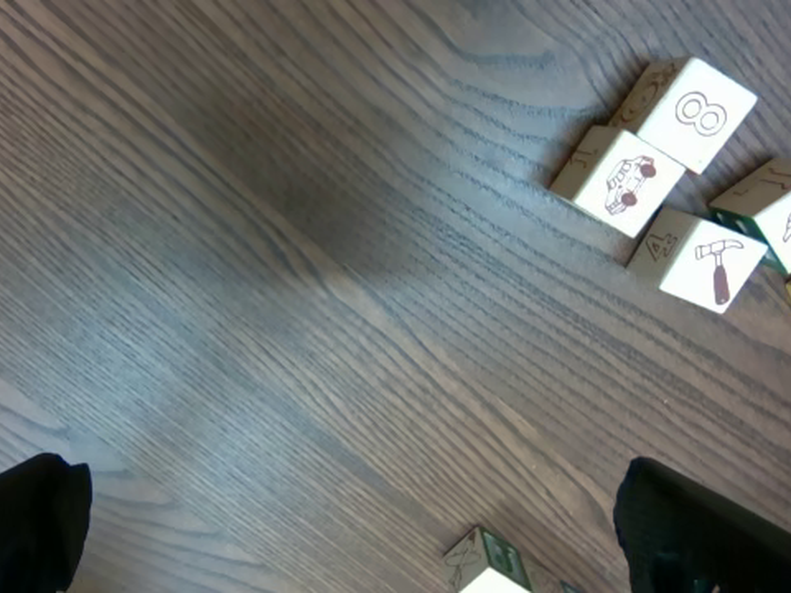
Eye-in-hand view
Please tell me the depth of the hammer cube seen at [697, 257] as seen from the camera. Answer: 20.7 cm
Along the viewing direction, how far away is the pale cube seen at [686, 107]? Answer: 18.8 cm
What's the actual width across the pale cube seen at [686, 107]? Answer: 3.8 cm
